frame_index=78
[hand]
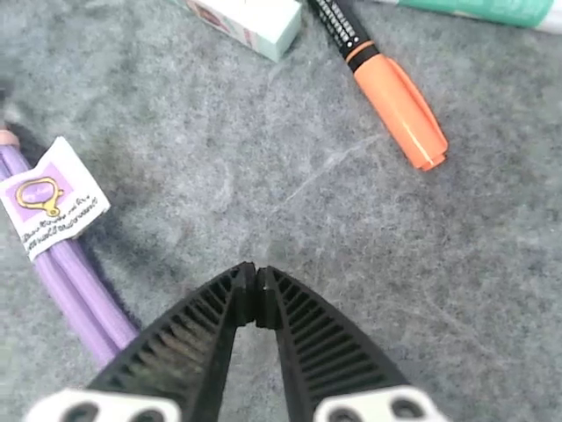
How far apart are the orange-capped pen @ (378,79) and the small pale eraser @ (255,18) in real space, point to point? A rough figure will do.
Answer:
Close to 5 centimeters.
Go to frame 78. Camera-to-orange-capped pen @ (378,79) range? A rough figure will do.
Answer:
I'd estimate 14 centimeters.
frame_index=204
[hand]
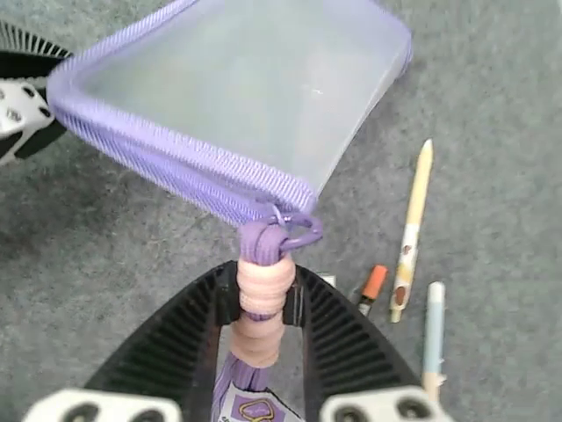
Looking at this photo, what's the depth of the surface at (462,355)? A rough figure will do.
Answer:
Depth: 33 centimeters.
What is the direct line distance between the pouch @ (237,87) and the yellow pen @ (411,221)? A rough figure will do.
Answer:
The distance is about 17 centimeters.
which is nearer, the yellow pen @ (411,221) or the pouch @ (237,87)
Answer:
The pouch, I think.
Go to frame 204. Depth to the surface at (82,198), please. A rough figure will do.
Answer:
26 centimeters from the camera.
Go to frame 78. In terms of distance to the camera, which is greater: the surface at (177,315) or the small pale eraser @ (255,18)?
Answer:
The small pale eraser @ (255,18) lies farther out.
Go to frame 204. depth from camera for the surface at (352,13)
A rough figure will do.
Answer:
I'd say 30 centimeters.
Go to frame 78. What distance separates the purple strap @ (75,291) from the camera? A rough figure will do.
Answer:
Roughly 12 centimeters from the viewpoint.
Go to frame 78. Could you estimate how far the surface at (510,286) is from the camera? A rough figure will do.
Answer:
It's roughly 14 centimeters from the lens.
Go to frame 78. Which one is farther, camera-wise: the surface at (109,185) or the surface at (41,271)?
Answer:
Probably the surface at (109,185).
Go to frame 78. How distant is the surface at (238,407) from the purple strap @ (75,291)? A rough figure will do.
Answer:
approx 7 centimeters
